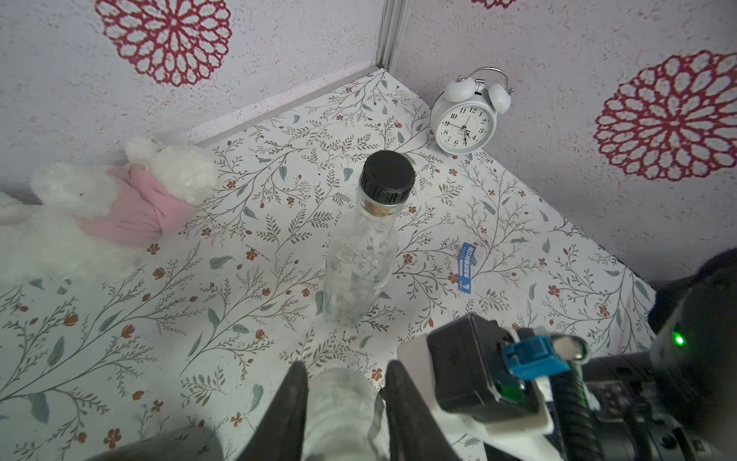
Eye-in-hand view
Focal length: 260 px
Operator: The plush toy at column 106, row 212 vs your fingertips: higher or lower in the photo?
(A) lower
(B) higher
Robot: B
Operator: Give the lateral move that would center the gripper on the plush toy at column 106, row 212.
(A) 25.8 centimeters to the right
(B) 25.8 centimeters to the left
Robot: B
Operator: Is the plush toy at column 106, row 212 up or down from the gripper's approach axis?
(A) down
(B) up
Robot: A
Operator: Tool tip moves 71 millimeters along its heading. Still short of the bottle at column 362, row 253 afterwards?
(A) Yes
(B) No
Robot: A
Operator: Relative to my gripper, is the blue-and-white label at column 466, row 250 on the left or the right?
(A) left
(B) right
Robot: B
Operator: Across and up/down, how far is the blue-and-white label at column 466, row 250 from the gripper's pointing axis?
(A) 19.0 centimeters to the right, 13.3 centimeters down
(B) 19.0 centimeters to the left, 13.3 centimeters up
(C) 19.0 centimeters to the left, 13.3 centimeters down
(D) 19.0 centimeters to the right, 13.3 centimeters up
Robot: A
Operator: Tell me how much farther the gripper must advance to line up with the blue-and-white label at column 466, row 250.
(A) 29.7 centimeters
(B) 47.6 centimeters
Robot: A
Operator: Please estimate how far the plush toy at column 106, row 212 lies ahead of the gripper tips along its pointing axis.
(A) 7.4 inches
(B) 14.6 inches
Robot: A
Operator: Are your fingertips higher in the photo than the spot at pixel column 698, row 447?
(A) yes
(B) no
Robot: A
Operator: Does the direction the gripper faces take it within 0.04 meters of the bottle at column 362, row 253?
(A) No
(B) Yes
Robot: B
